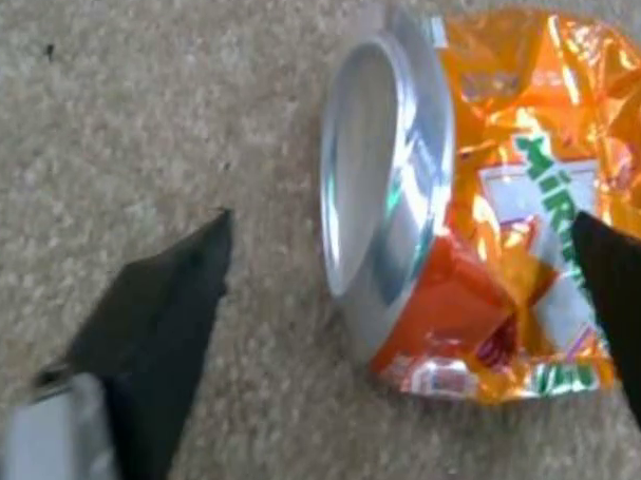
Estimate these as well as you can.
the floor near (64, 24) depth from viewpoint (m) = 0.166
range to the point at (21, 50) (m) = 0.159
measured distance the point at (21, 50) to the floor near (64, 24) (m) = 0.014
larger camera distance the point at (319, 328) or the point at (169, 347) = point at (319, 328)
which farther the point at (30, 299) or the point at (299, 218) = point at (299, 218)
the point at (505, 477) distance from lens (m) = 0.138
